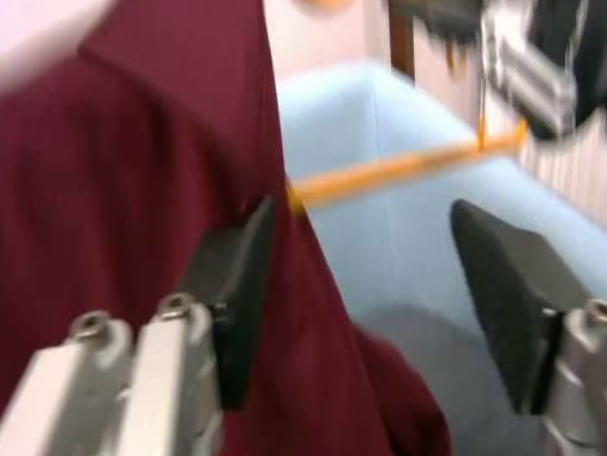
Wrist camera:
### Quick one: the point at (494, 82) or the point at (401, 257), which is farther out from the camera? Answer in a sentence.
The point at (401, 257) is more distant.

### Quick one: the point at (606, 190) or the point at (359, 155), which is farther out from the camera? Answer in a sentence.
The point at (606, 190) is more distant.

### Quick one: the point at (420, 258) or the point at (570, 25), which is farther out from the camera? Answer in a sentence.
The point at (420, 258) is more distant.

### Could you check if the point at (317, 48) is closer to the camera than 60 centimeters?
no

### From the point at (317, 48), how far is the point at (494, 82) in cm? Tell me briefly.
~65.2 centimeters

